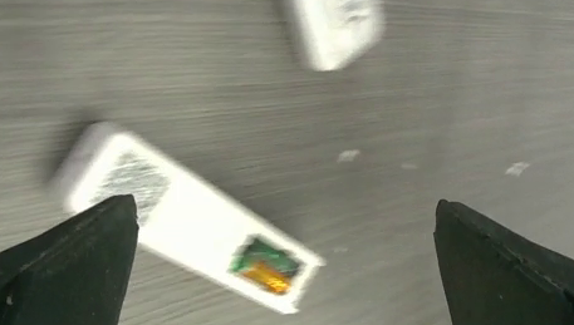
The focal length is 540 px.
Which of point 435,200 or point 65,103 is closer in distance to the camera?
point 65,103

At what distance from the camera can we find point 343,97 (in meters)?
0.312

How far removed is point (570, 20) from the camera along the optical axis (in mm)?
485

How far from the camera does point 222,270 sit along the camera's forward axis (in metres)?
0.259

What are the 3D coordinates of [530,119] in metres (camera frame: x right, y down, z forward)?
(0.219, -0.038, 0.481)

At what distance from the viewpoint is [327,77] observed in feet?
0.983

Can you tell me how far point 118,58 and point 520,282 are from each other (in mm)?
177

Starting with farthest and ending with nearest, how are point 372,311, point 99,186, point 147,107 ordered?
1. point 372,311
2. point 147,107
3. point 99,186

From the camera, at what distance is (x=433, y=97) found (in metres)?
0.372

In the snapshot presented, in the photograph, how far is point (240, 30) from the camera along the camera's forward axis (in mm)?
254

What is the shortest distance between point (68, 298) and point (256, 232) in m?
0.164

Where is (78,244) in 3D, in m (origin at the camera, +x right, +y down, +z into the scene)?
(-0.043, 0.017, 0.112)

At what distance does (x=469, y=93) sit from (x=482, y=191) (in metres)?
0.098

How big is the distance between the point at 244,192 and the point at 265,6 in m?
0.094

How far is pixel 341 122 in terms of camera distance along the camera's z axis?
317 millimetres

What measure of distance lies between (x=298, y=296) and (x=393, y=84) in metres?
0.144

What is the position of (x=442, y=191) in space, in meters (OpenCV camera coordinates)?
(0.119, 0.022, 0.413)

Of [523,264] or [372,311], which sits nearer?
[523,264]

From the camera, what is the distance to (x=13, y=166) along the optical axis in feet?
0.668

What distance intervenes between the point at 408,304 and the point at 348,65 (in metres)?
0.210

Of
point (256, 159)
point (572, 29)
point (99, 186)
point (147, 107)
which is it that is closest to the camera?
point (99, 186)

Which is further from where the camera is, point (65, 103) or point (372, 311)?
point (372, 311)

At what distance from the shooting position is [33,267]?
0.096 m
